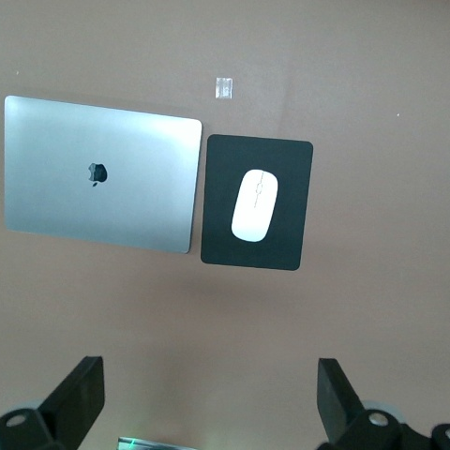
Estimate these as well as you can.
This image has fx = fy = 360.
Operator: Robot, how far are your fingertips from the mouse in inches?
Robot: 17 in.
